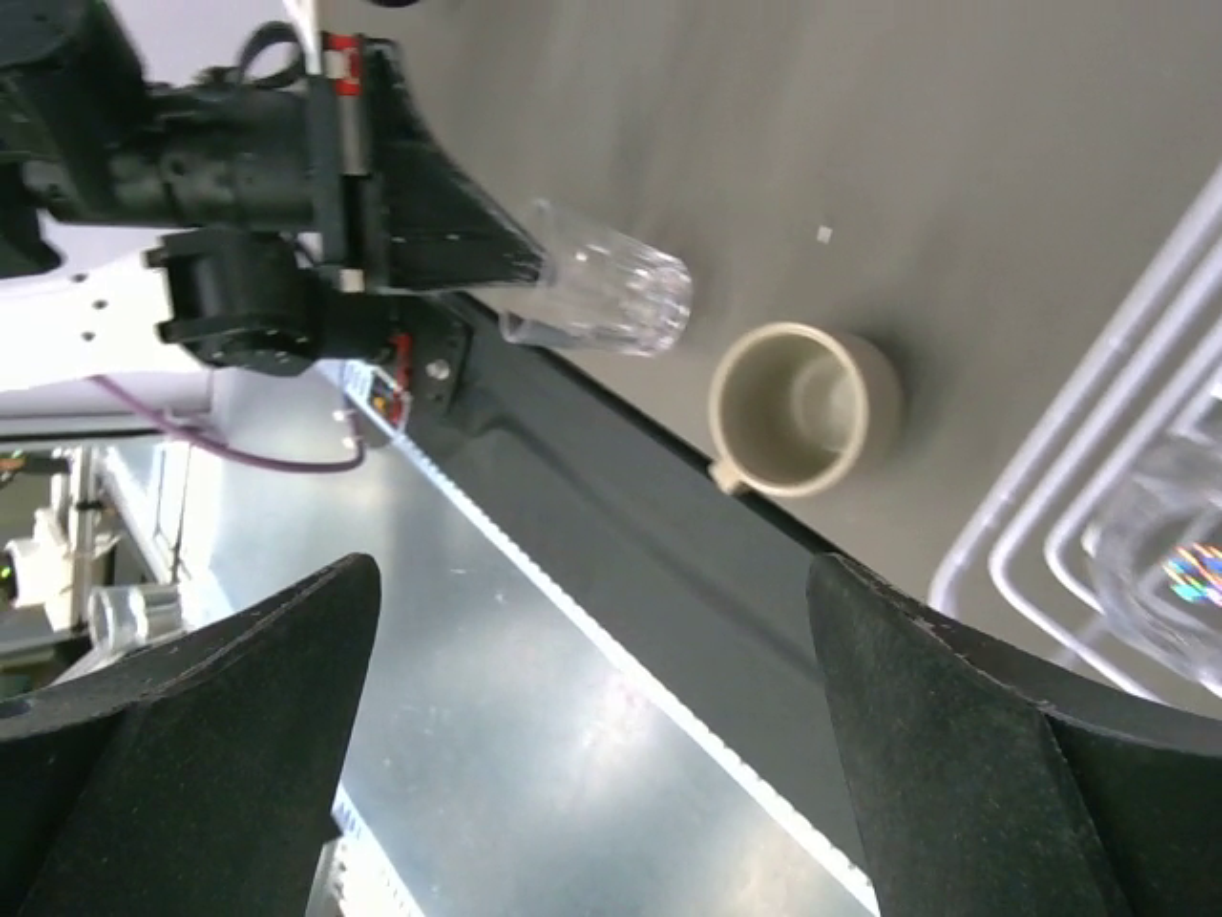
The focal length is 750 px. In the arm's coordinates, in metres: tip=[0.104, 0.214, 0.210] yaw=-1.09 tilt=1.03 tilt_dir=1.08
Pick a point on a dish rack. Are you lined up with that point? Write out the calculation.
Dish rack: pixel (1148, 381)
Where the gripper would land if lowered straight down: (943, 485)
Gap right in the picture ≈ 0.066 m
Gap up in the picture ≈ 0.040 m
Picture right, in the arm's axes = (cos(yaw), sin(yaw)) = (cos(-1.09), sin(-1.09)) = (0.462, -0.887)
Picture up, in the arm's axes = (-sin(yaw), cos(yaw)) = (0.887, 0.462)
Move = gap right · picture right + gap up · picture up = 0.066 · (0.462, -0.887) + 0.040 · (0.887, 0.462) = (0.066, -0.040) m
Goal = tip + move = (0.104, 0.214) + (0.066, -0.040) = (0.170, 0.174) m
Distance to move = √(0.066² + (-0.040)²) = 0.077 m
Lined up (within 0.02 m)? 0.077 ≥ 0.02, so no
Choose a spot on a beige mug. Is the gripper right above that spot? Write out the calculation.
Beige mug: pixel (804, 400)
Where the gripper would land if lowered straight down: (943, 485)
Gap right in the picture ≈ -0.062 m
Gap up in the picture ≈ 0.033 m
Picture right, in the arm's axes = (cos(yaw), sin(yaw)) = (cos(-1.09), sin(-1.09)) = (0.462, -0.887)
Picture up, in the arm's axes = (-sin(yaw), cos(yaw)) = (0.887, 0.462)
Move = gap right · picture right + gap up · picture up = -0.062 · (0.462, -0.887) + 0.033 · (0.887, 0.462) = (0.001, 0.070) m
Goal = tip + move = (0.104, 0.214) + (0.001, 0.070) = (0.105, 0.284) m
Distance to move = √(0.001² + 0.070²) = 0.070 m
Lined up (within 0.02 m)? 0.070 ≥ 0.02, so no
